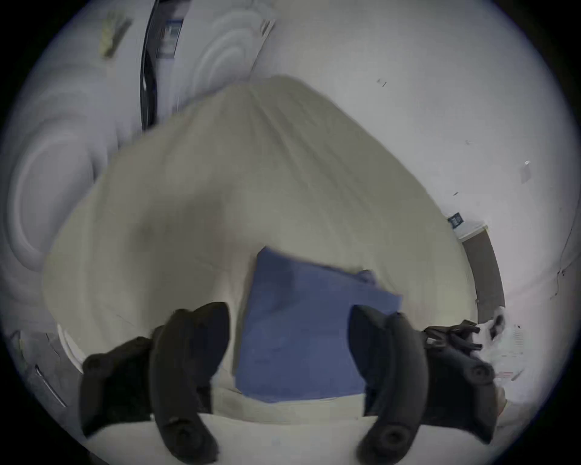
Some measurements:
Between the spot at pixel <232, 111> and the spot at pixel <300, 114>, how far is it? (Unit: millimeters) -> 270 mm
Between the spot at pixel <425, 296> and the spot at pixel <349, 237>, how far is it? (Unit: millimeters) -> 334 mm
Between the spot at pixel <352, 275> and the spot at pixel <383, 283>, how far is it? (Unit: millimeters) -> 98 mm
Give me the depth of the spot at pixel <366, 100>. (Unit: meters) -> 0.676 m
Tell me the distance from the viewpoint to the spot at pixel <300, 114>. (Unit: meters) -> 0.517 m
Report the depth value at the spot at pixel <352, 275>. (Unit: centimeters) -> 28.7 cm
